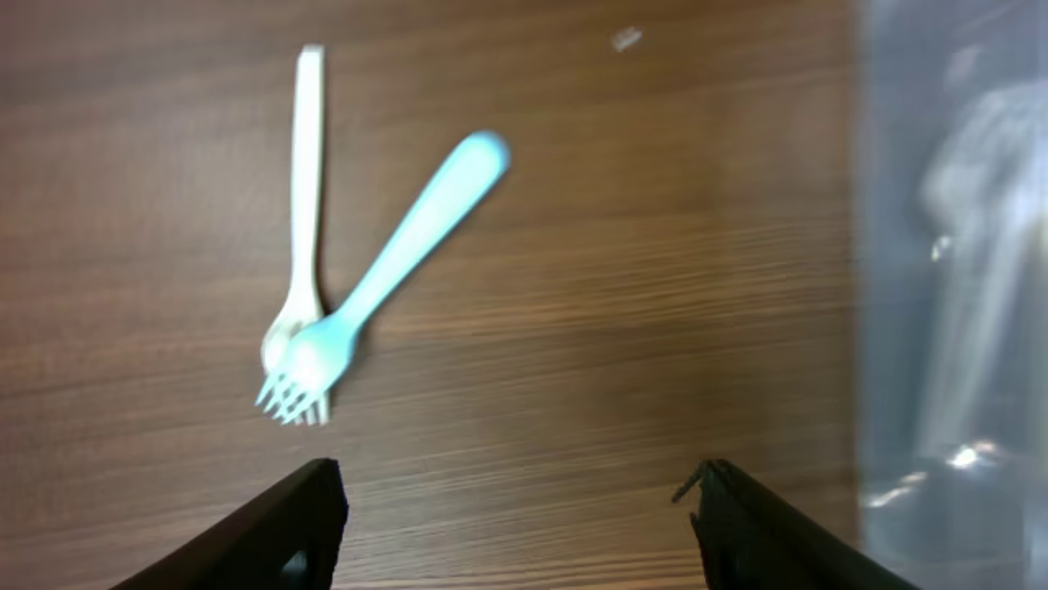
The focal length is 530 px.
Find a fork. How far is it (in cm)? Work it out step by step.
Position in the image: (318, 354)
Opposite edges: (271, 410), (502, 140)
Size in pixels = sqrt((502 - 271)^2 + (410 - 140)^2) = 355 px
Actual size ≈ 16.5 cm
Depth = focal length * actual size / size in pixels = 530 * 16.5 / 355 = 24.6 cm
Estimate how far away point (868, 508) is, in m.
0.265
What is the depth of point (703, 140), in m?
0.237
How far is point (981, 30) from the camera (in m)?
0.229
